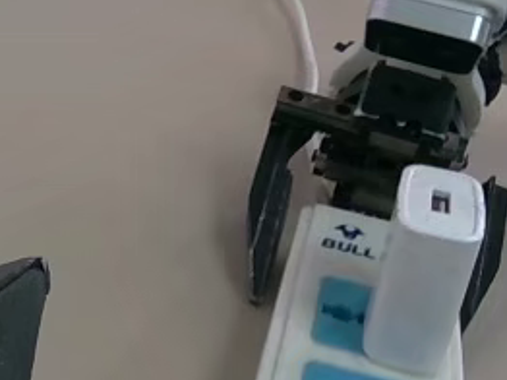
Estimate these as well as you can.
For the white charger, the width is 21mm.
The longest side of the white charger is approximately 56mm.
